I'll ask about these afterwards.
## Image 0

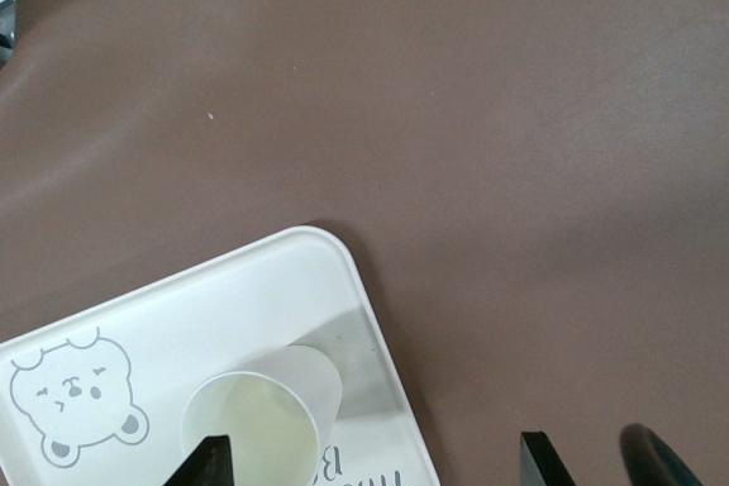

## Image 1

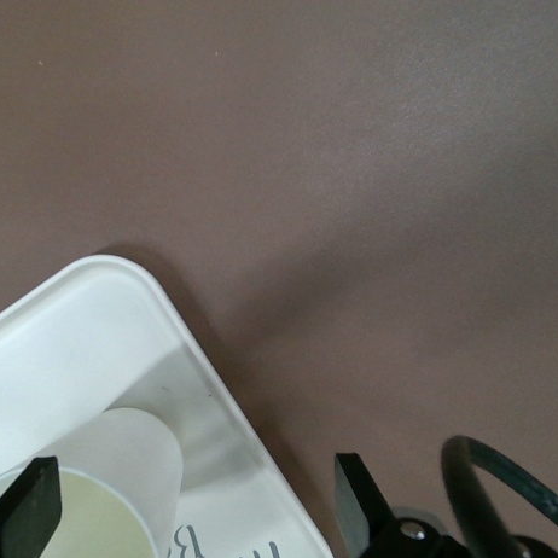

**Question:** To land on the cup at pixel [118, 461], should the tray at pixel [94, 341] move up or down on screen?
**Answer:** down

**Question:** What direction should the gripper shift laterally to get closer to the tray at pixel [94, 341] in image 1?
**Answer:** left

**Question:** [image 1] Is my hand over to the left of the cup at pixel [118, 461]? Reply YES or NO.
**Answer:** NO

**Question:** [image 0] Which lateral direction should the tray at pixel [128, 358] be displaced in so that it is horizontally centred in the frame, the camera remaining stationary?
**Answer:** right

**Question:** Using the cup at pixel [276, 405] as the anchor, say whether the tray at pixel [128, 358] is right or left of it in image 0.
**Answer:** left

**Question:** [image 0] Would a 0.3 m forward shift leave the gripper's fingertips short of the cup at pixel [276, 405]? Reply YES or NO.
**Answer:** NO

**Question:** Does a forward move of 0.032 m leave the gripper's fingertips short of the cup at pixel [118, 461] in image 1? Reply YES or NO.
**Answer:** NO

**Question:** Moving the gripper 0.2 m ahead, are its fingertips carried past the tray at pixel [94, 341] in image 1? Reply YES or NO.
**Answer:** YES

